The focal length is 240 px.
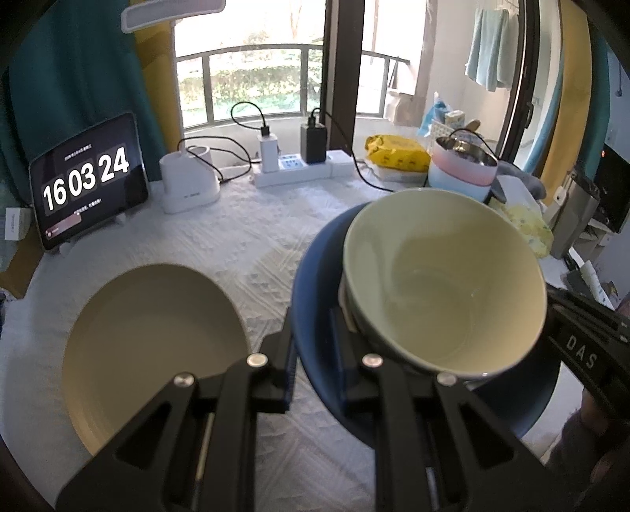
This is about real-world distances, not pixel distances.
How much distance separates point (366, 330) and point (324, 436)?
115 mm

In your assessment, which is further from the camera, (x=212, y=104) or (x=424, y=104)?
(x=424, y=104)

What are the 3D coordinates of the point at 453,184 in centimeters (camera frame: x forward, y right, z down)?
(31.6, 21.6, -10.8)

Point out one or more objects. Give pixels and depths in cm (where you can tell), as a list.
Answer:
- cream bowl (441,284): 15.7 cm
- blue plate (315,272): 11.7 cm
- tablet clock (89,181)
- beige plate (154,351): 17.2 cm

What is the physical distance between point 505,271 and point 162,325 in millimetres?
281

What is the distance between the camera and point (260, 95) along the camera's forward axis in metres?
1.55

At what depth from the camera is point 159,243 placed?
0.28 m

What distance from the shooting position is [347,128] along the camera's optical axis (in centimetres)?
51.8

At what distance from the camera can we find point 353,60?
401mm

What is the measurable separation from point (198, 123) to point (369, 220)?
6.333ft

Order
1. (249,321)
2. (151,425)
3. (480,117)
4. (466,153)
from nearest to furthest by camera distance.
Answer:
1. (151,425)
2. (249,321)
3. (466,153)
4. (480,117)

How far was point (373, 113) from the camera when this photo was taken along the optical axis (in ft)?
6.41

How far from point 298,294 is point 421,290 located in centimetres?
9.8

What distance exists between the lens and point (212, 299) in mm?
184

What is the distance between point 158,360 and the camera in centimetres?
16.7

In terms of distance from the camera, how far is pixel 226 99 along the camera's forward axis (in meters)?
1.48

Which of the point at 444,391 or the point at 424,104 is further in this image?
the point at 424,104

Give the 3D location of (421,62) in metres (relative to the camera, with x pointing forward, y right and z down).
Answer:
(1.454, 0.949, -1.671)
